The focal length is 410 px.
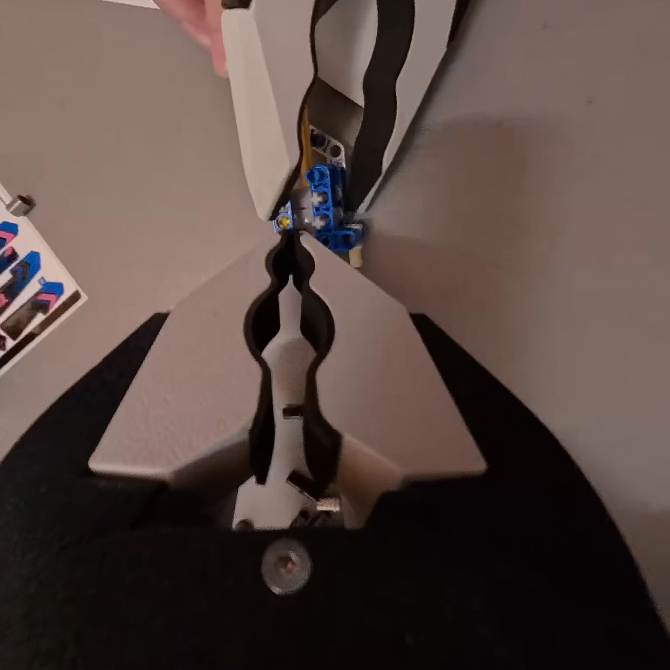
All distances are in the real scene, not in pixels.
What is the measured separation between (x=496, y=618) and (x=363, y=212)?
0.494 ft

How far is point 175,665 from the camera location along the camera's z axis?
0.150 ft

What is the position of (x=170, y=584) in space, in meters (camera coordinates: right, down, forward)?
(-0.020, 0.028, 0.051)

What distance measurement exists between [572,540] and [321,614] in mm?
36

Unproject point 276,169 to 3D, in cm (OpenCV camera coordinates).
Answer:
(-1.9, -5.4, 12.5)

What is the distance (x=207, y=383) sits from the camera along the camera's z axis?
0.079 meters

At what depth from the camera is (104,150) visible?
0.172m

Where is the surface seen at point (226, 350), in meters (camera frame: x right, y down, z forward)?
(-0.024, 0.002, 0.086)

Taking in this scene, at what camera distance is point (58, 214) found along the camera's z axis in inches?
6.97

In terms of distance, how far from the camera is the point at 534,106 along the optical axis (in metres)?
0.170

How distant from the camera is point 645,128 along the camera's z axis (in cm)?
17.1

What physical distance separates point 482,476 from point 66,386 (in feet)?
0.630

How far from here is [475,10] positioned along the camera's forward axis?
6.44 inches

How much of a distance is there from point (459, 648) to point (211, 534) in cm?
3.0

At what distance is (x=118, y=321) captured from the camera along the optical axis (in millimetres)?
185

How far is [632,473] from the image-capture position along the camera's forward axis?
19.3 centimetres
